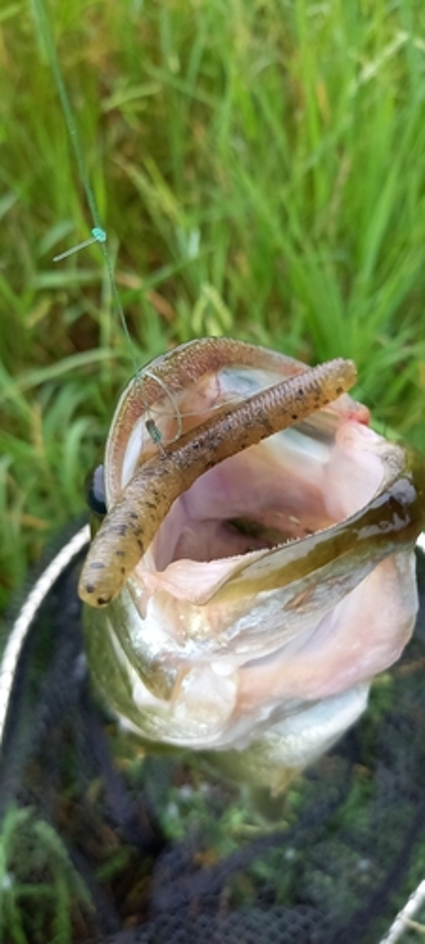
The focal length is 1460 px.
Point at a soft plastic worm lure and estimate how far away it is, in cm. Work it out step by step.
Position in the image: (193, 465)
Edge pixels: (80, 580), (340, 359)
Span in the image = sqrt((340 - 80)**2 + (580 - 359)**2) = 341 px
Real span ~ 9.5 cm
Depth = focal length * real span / span in the image = 1460 * 9.5 / 341 = 40.7 cm
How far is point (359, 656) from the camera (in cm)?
42.1
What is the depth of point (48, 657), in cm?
54.8
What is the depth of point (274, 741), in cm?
45.7
